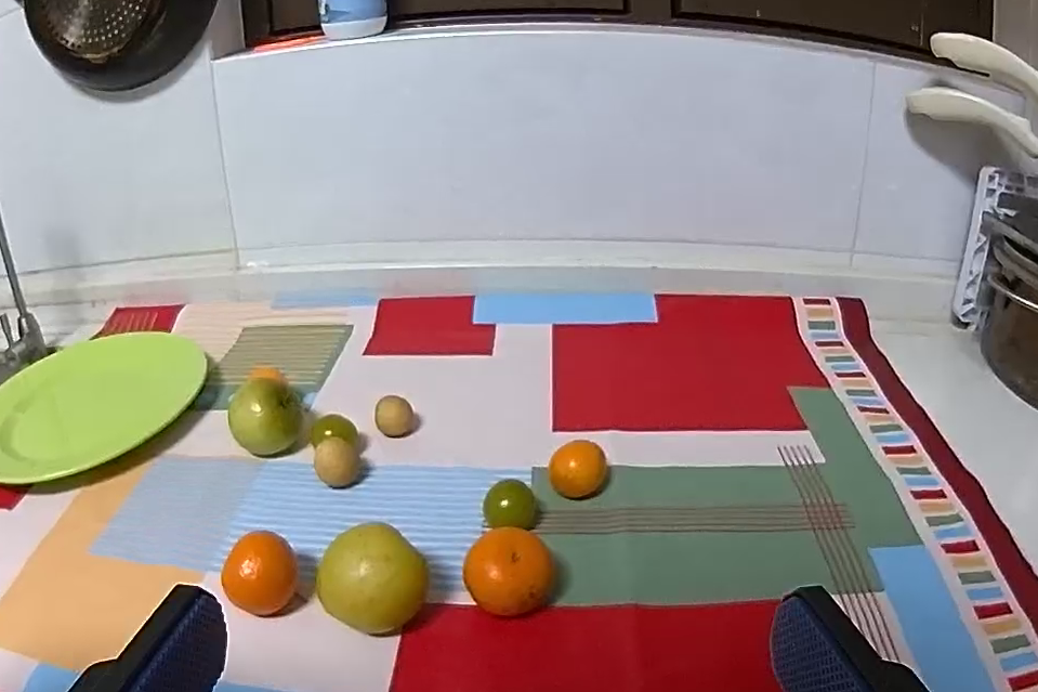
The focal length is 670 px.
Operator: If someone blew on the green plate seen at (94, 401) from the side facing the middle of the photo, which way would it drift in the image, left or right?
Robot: Left.
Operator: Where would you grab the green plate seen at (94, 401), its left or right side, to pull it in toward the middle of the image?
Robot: Right.
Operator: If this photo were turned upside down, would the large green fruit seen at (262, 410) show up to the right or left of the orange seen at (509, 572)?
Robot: Right.
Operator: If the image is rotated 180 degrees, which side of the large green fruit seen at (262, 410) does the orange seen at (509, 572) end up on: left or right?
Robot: Left.
